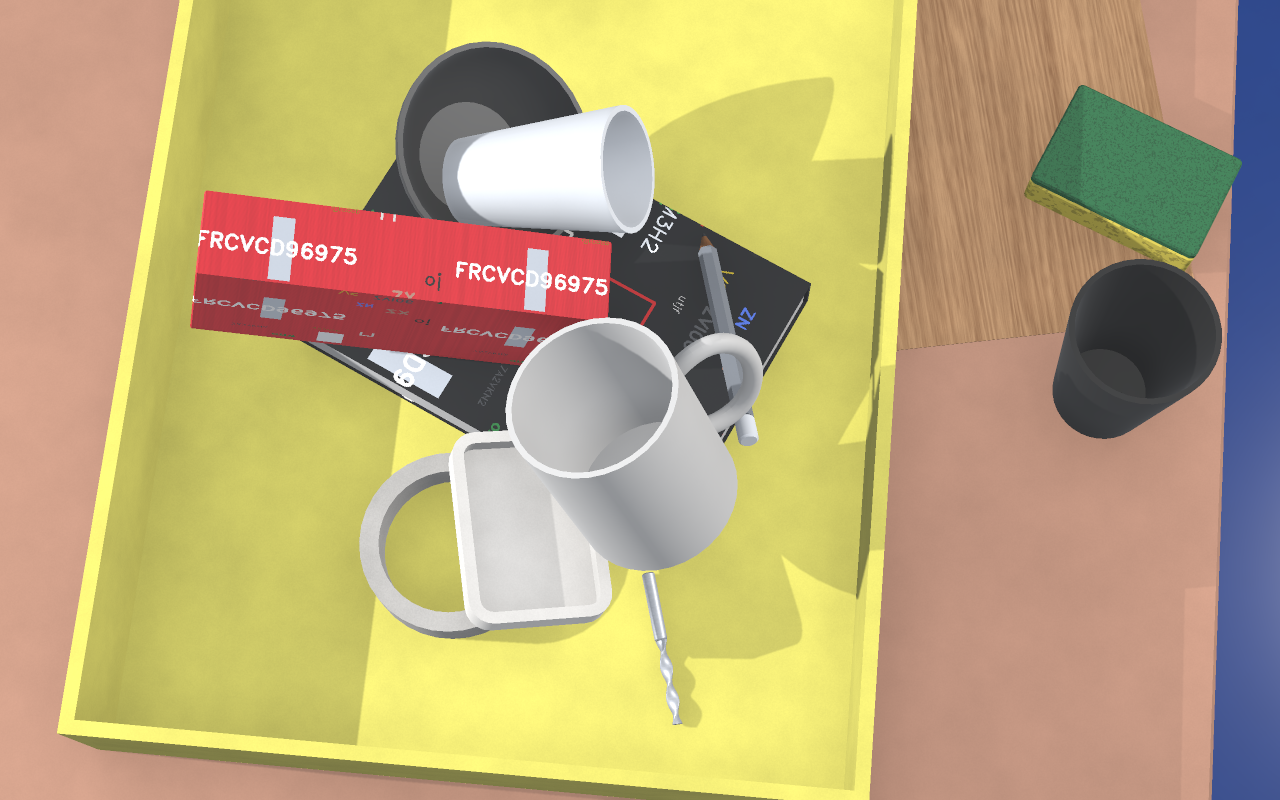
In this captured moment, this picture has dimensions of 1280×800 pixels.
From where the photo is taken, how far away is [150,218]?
3.534 feet

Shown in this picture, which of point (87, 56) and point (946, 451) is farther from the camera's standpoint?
point (87, 56)

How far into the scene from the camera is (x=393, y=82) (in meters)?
1.17

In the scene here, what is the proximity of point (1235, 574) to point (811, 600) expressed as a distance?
0.84 m

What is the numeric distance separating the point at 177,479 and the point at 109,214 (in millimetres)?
163

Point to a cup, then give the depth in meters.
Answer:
(555, 174), 1.034 meters

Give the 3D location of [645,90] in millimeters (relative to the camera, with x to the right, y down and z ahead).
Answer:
(3, -178, 1170)

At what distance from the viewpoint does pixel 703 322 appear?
1099mm

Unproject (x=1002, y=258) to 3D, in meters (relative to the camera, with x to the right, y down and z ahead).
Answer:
(0.203, -0.079, 1.141)

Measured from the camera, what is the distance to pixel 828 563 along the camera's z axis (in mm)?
1093

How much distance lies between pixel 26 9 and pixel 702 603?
52.9 cm

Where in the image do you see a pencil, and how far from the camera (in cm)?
(725,325), 106.8 cm

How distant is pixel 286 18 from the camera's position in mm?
1186

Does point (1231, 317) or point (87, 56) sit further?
point (1231, 317)

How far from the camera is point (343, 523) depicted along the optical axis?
110.4cm

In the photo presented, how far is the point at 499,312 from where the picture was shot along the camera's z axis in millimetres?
1004

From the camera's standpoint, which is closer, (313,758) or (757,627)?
(313,758)

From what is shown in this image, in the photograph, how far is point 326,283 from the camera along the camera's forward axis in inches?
38.65

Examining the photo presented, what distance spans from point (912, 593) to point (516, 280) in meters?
0.28
